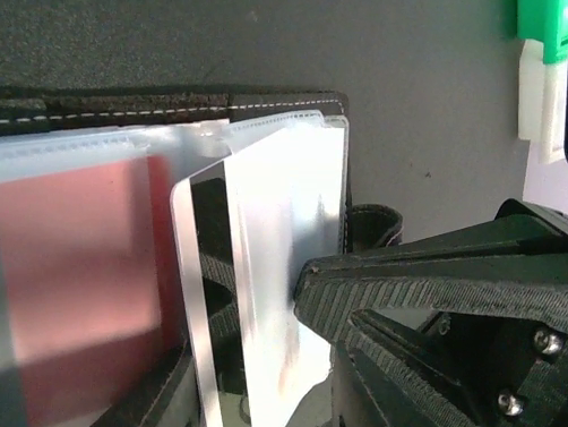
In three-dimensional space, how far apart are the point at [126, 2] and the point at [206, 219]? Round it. Roughly 4 cm.
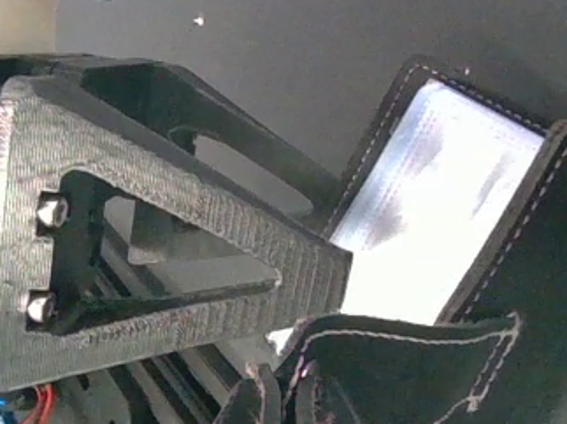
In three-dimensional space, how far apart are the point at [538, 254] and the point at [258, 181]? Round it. Roughly 15 cm.
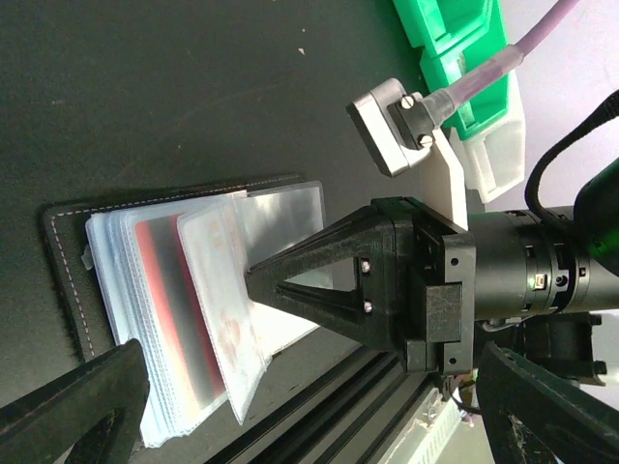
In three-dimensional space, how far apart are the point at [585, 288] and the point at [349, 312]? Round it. Roughly 11 cm.
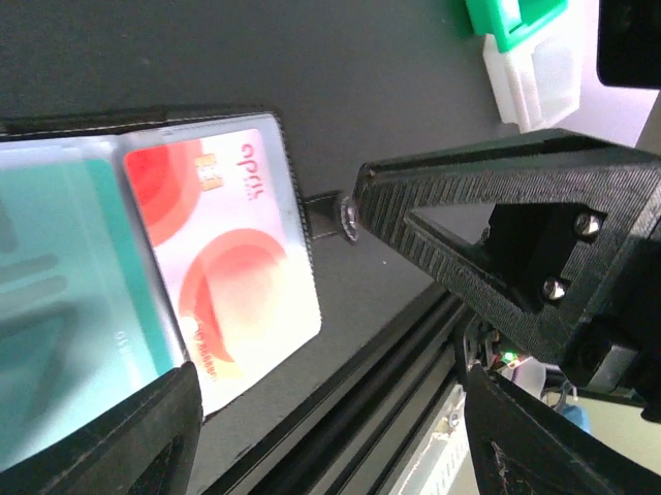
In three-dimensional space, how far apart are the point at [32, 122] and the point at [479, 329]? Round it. Roughly 36 cm.
